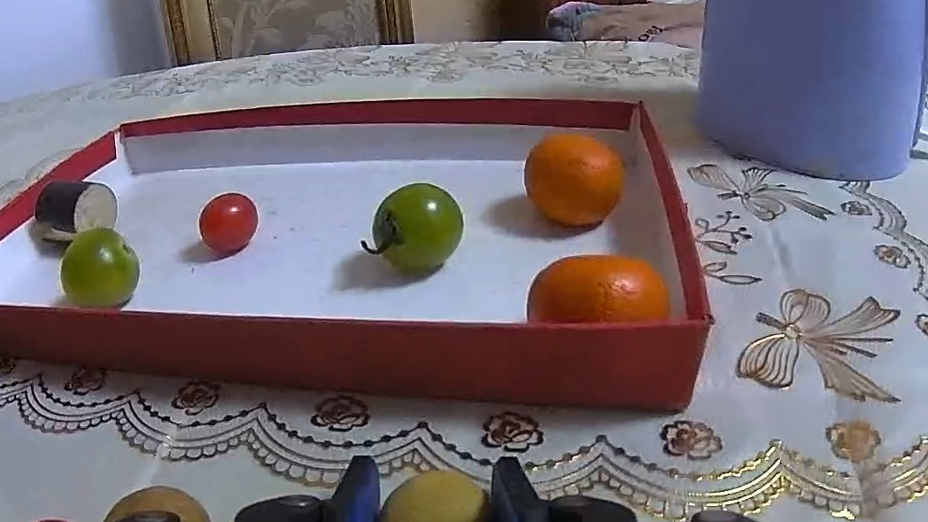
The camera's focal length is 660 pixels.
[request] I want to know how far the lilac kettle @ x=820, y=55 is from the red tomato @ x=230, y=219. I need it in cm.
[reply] 31.9 centimeters.
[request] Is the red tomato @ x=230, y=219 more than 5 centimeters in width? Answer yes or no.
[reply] No.
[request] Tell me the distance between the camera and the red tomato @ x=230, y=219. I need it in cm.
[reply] 28.4 centimeters.
